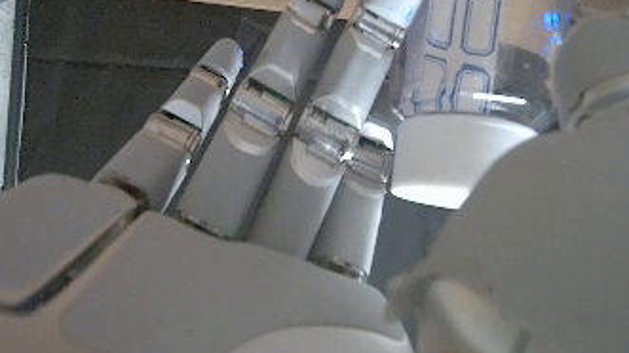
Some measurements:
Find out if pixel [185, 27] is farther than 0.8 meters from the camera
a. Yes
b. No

b

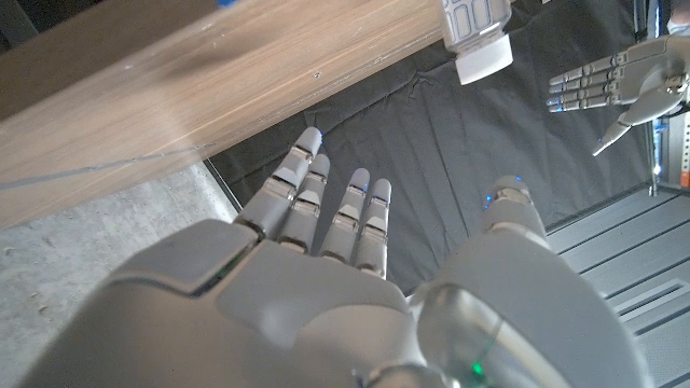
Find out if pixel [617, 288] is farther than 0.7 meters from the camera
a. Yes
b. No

a

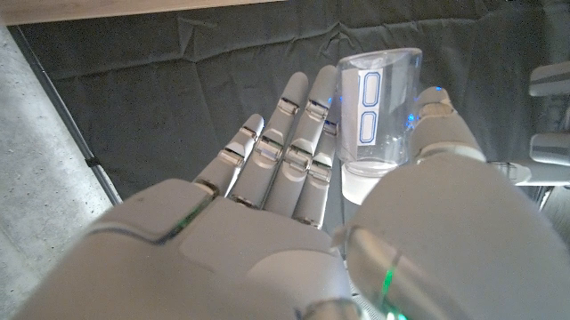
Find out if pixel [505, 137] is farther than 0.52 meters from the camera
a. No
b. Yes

b

